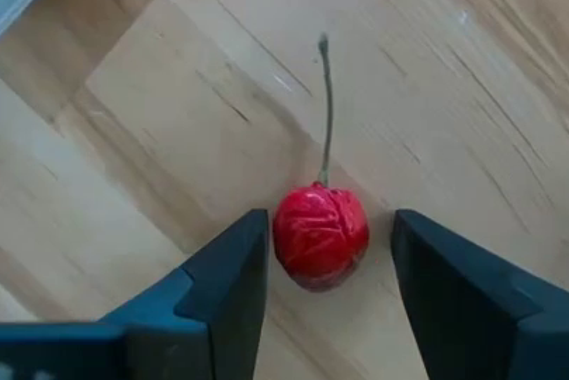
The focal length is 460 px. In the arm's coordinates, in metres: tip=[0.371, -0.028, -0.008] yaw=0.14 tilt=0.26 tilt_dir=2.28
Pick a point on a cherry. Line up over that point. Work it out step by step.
Cherry: at (319, 234)
Going straight down, the gripper lands at: (334, 229)
Offset right in the picture ≈ -0.002 m
Offset up in the picture ≈ 0.003 m
Picture right, in the arm's axes = (cos(yaw), sin(yaw)) = (cos(0.14), sin(0.14)) = (0.990, 0.140)
Picture up, in the arm's axes = (-sin(yaw), cos(yaw)) = (-0.140, 0.990)
Move = offset right * picture right + offset up * picture up = -0.002 * (0.990, 0.140) + 0.003 * (-0.140, 0.990) = (-0.002, 0.003) m
New position = tip + move = (0.371, -0.028) + (-0.002, 0.003) = (0.369, -0.025) m
Length of the move = sqrt((-0.002)^2 + 0.003^2) = 0.004 m
Lined up before the move (within 0.02 m)? 0.004 < 0.02, so yes
